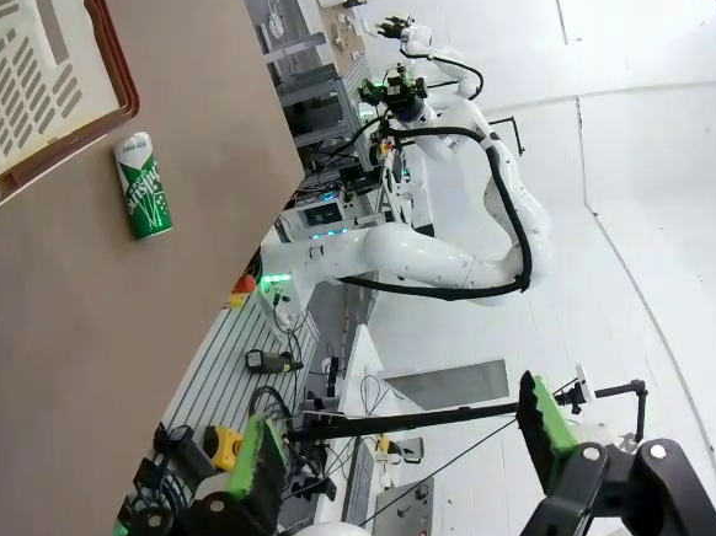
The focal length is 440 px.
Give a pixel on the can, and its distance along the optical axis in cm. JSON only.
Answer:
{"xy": [140, 189], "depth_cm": 51.0}

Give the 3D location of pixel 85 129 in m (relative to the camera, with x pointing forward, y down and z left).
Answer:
(0.243, -0.092, 0.178)

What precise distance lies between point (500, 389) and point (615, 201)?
12.265 ft

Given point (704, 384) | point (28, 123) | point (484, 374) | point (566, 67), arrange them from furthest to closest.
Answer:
point (566, 67)
point (704, 384)
point (484, 374)
point (28, 123)

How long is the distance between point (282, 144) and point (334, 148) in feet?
6.62

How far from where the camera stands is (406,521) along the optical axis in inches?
45.56

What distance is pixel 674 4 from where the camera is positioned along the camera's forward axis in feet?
9.26

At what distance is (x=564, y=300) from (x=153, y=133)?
3.48 m

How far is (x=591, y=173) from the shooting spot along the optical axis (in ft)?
13.19

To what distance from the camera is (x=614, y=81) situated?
345.3cm

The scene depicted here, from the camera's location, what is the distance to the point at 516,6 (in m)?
3.35

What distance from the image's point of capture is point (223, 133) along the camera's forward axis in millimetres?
795

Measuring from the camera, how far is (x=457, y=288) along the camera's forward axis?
98.1 centimetres

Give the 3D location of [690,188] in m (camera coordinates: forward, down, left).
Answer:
(3.673, -0.885, -3.440)

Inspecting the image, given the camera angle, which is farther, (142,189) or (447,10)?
(447,10)

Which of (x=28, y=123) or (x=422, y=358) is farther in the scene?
(x=422, y=358)

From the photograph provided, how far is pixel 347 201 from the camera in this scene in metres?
3.25

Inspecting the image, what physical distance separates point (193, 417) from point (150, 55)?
0.64 metres
